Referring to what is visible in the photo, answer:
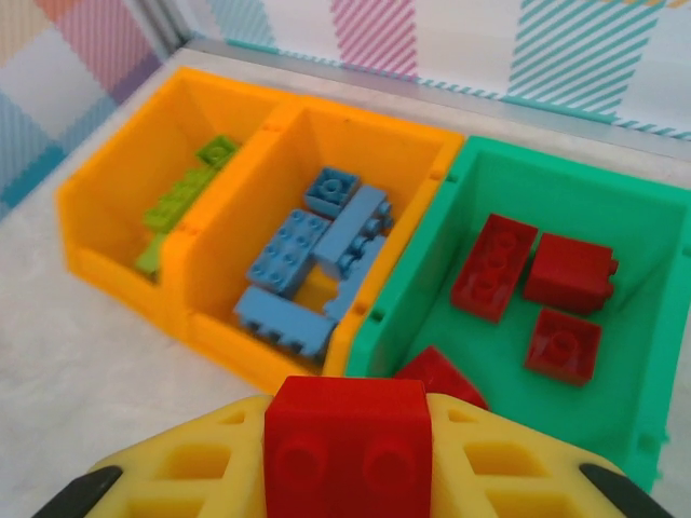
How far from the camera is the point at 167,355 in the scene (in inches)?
11.85

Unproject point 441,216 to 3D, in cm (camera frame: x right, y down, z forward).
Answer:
(5.2, -2.3, 22.0)

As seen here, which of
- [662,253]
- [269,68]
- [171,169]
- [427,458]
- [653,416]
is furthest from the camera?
[269,68]

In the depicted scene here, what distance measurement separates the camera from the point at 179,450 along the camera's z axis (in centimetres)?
6.7

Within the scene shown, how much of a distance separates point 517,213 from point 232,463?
0.24 m

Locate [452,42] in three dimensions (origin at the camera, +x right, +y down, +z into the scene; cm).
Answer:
(9.7, -18.8, 36.3)

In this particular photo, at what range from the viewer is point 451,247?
0.26m

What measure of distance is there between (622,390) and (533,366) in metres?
0.06

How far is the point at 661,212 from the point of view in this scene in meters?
0.20

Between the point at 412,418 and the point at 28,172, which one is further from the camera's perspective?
the point at 28,172

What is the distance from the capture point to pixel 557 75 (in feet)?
1.11

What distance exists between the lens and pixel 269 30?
466 mm

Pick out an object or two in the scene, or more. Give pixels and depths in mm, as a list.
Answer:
- green bin [545,162]: 225 mm
- red brick [346,426]: 67 mm

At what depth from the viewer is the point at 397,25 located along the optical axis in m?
0.38

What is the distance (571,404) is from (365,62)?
35.9 centimetres

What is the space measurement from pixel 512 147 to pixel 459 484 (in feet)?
0.70

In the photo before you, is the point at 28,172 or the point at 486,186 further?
the point at 28,172

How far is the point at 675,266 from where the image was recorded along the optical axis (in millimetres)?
186
